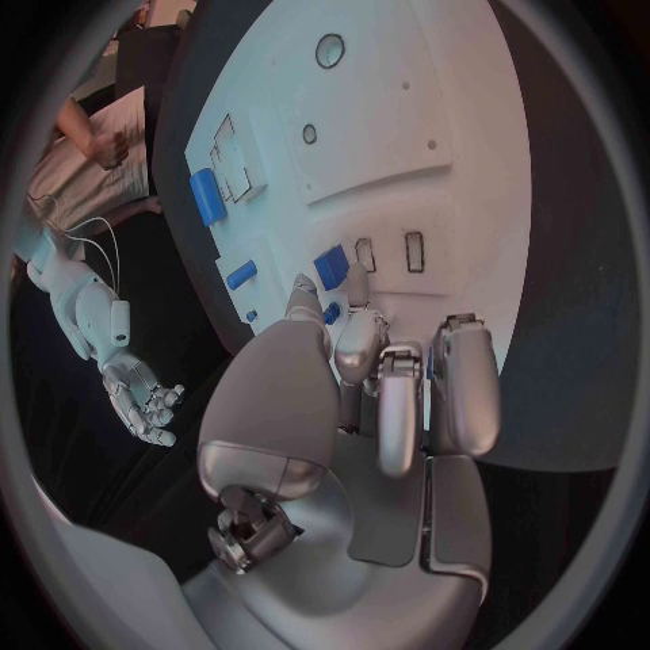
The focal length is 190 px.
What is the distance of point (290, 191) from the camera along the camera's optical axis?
14.9cm

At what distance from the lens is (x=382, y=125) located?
84 mm

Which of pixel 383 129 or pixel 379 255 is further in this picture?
pixel 379 255

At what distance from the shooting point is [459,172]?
0.08 m

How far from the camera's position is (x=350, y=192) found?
124 millimetres

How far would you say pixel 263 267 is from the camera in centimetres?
20.6

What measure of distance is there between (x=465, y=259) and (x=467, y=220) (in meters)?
0.02

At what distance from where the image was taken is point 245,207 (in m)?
0.19

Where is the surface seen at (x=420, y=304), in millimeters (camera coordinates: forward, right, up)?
(137, 73, 14)

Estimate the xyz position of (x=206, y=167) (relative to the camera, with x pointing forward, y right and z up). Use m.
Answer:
(0.180, -0.161, 0.168)

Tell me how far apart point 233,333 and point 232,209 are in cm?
28.5

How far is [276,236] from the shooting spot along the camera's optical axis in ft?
0.60

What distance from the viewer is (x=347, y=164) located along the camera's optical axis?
0.11 meters

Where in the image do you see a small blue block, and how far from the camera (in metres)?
(332,264), 0.135 metres

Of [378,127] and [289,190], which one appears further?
[289,190]

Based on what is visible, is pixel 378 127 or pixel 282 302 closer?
pixel 378 127

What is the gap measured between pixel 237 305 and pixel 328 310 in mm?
186

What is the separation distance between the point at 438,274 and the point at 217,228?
0.29 meters
